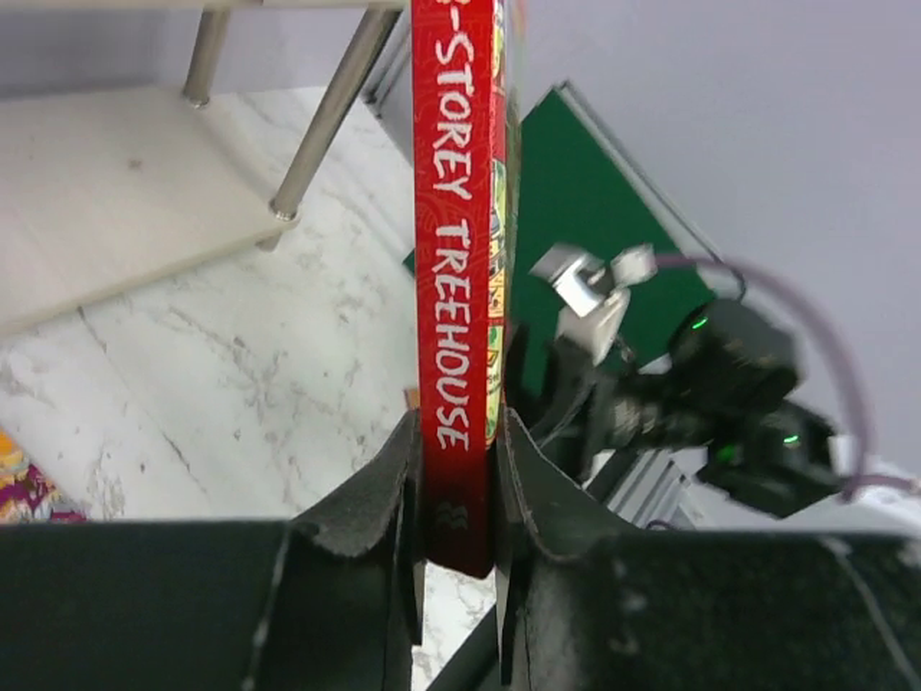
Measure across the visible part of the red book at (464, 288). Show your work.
Physical size ~ 1.7 cm
Edges: (418, 288), (508, 288)
Size in the image = 508 - 418 = 90 px
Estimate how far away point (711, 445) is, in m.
0.40
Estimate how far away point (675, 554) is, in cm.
3.3
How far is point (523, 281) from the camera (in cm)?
65.1
